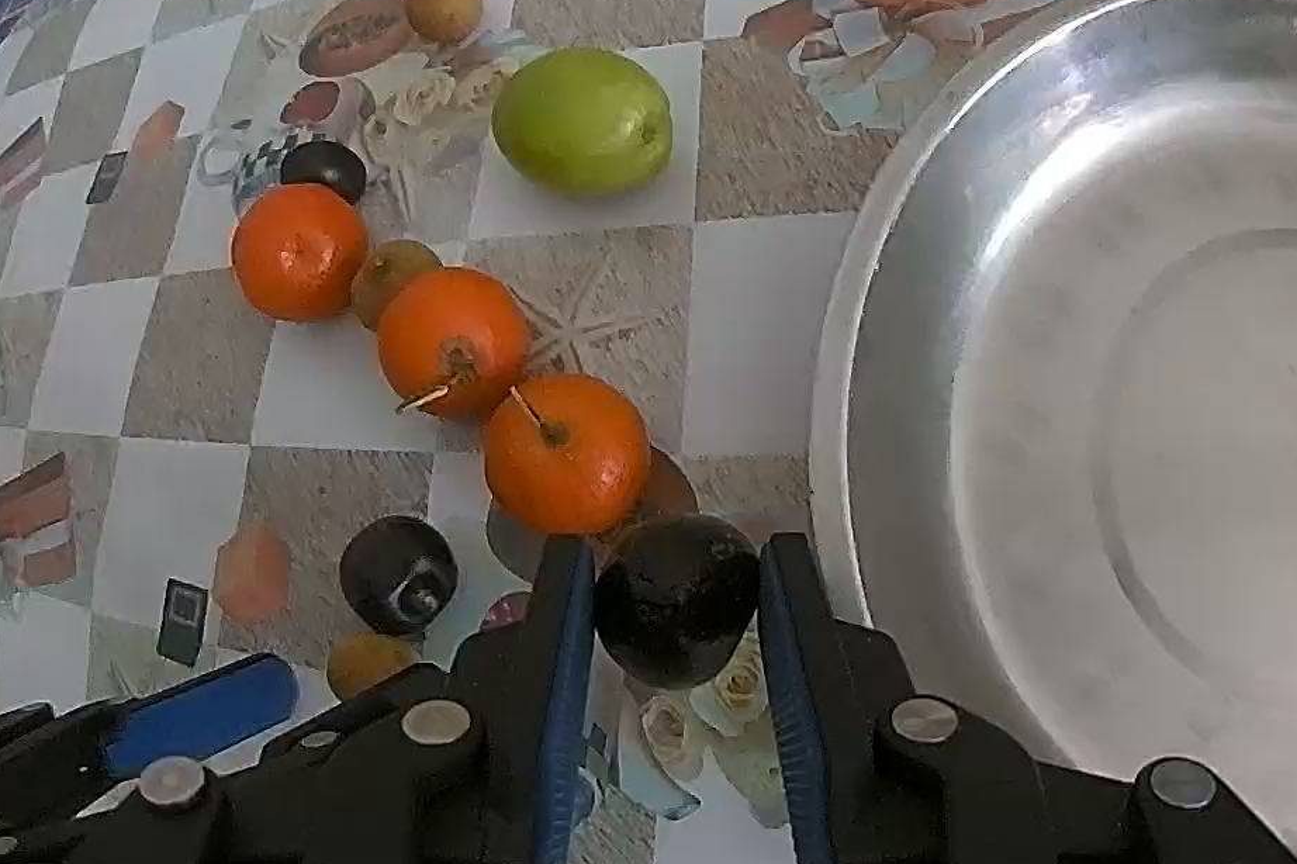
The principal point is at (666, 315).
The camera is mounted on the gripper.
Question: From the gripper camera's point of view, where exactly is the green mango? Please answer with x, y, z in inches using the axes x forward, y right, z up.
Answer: [8.0, -0.8, 2.1]

